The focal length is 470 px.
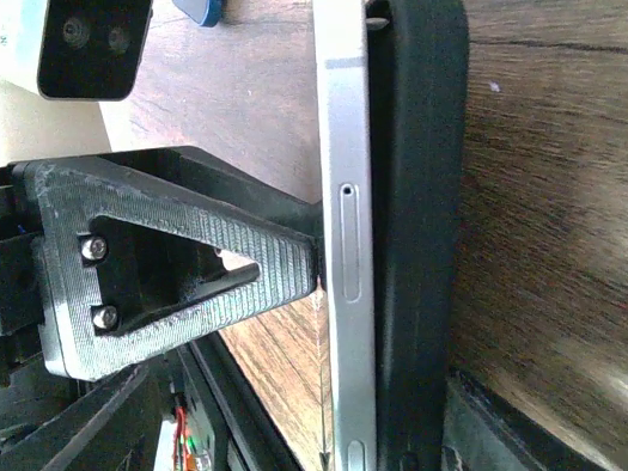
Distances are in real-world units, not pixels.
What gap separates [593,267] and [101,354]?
0.413 ft

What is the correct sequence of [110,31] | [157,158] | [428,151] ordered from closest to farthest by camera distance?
[428,151] → [110,31] → [157,158]

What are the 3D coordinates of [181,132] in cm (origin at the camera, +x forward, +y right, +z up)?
(32.7, -9.5, 7.4)

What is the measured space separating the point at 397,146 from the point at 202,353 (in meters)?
0.29

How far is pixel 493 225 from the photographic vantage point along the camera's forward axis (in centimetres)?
10.7

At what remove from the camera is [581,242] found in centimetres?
9.0

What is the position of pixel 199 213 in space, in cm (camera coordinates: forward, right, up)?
(12.4, -3.1, 0.6)

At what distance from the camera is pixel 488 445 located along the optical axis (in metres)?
0.07

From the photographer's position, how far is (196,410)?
0.33 m

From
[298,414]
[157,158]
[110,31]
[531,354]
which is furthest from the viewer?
[298,414]

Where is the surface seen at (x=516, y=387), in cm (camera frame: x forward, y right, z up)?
(10.7, 4.5, -3.4)

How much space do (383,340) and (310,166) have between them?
103 mm

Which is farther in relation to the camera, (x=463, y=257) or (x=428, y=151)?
(x=463, y=257)

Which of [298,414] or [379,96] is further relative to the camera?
[298,414]

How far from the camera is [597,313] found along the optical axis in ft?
0.29

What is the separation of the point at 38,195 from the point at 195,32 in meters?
0.19

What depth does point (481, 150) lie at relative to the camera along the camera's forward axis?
4.23 inches

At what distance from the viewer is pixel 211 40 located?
0.26 meters

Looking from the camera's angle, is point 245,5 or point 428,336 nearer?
point 428,336

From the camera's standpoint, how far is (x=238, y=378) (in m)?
0.30

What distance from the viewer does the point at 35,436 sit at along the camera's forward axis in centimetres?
6.1

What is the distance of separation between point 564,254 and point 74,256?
0.12 m

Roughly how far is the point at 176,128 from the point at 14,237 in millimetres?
221
